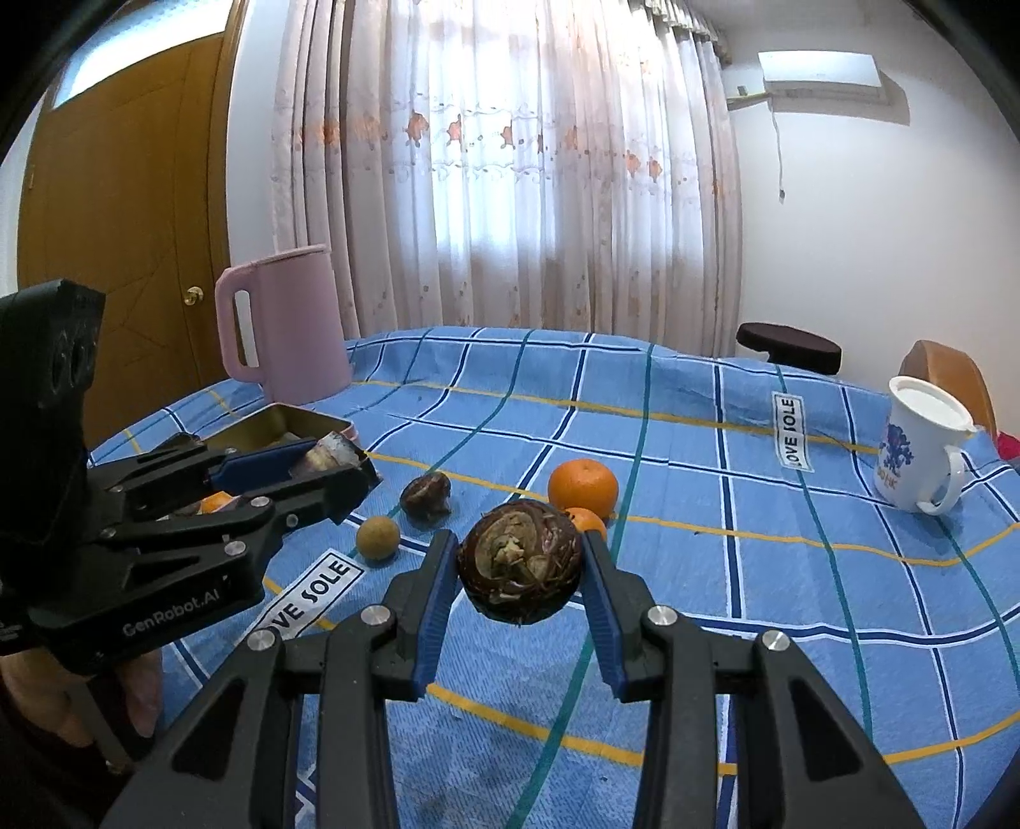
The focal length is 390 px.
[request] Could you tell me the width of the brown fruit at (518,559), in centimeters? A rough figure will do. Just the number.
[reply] 4
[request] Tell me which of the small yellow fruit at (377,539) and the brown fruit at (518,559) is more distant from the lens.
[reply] small yellow fruit
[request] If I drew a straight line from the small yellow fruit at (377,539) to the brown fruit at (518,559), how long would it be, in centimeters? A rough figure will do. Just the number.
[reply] 15
